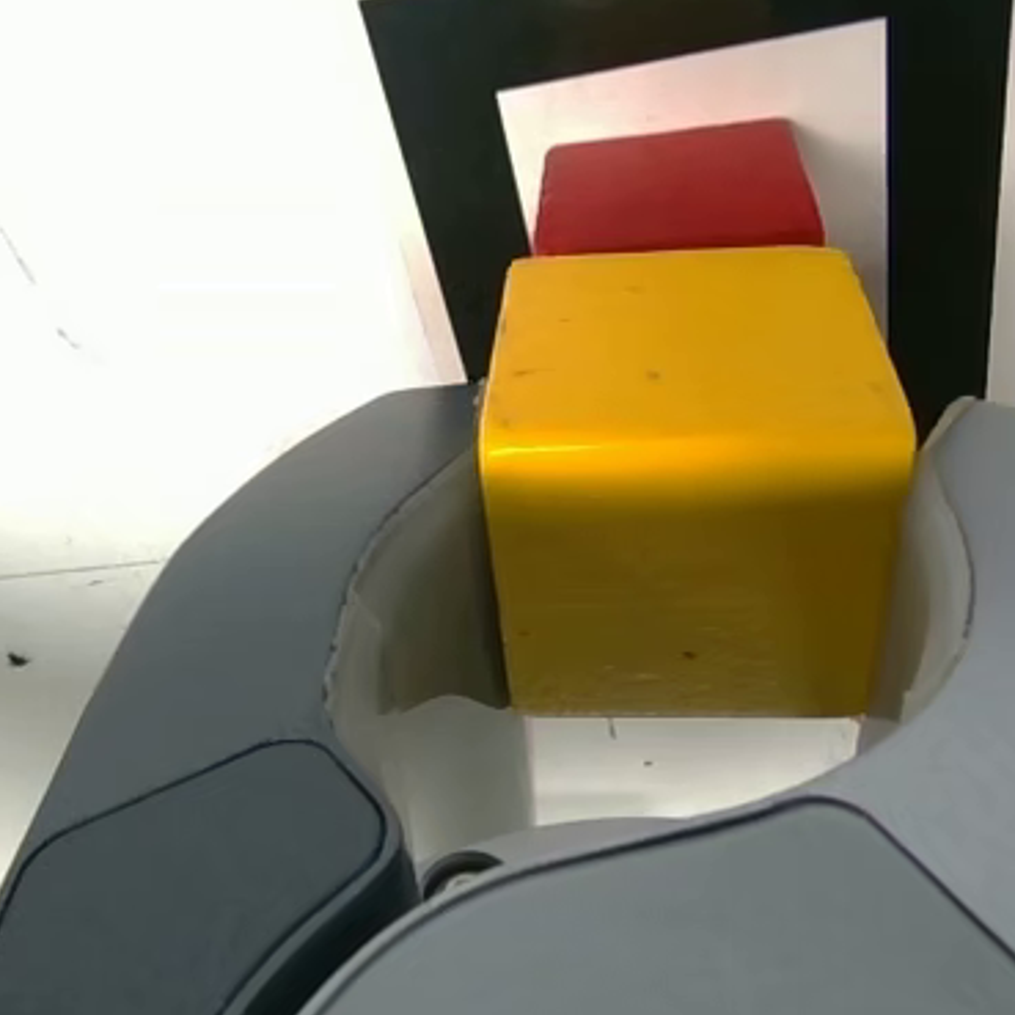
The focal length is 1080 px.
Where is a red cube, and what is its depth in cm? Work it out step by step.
Pixel: (680, 191)
Opposite edges: (540, 196), (809, 180)
Size in the image = √((809 - 540)² + (196 - 180)²) = 269 px
Actual size ≈ 3.9 cm
Depth = focal length · actual size / size in the image = 1080 · 3.9 / 269 = 15.7 cm
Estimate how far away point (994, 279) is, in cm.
18.8
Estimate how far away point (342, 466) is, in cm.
10.4
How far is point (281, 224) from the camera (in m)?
0.193
